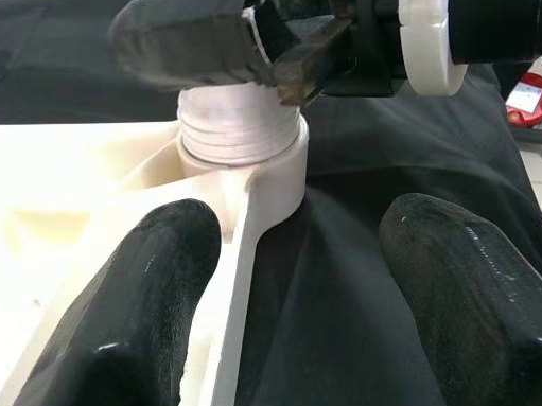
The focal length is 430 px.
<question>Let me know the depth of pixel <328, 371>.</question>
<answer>141mm</answer>
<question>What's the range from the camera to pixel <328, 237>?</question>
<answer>183mm</answer>
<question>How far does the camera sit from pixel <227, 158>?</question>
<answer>169mm</answer>
